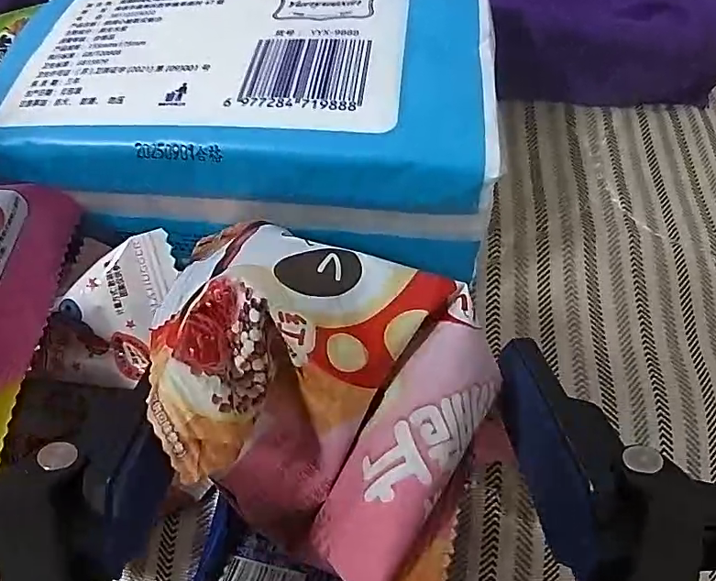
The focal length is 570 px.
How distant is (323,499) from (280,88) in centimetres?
9.1

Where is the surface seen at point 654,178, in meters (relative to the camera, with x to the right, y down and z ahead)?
(0.107, -0.037, 0.182)

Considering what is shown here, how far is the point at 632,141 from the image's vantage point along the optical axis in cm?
18.9

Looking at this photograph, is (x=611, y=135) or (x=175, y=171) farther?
(x=611, y=135)

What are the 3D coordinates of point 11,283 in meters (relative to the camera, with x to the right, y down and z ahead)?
(-0.083, 0.001, 0.118)

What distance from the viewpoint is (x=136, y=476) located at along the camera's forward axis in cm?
7.7

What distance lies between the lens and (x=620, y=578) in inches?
2.30

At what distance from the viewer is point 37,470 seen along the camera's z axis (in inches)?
2.80

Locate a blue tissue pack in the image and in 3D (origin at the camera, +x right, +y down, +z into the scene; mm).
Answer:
(247,91), at (-26, -47, 126)

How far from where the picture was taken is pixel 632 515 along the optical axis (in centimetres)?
6.9

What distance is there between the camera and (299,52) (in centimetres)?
13.1

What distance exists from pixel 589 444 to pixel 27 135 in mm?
147

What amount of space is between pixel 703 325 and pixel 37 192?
0.651 feet

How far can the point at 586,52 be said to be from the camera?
0.573 feet

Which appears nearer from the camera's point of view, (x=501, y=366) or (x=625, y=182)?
(x=501, y=366)

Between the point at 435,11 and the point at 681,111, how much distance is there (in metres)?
0.127

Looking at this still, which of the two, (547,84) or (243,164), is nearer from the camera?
(243,164)

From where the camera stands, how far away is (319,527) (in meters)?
0.092
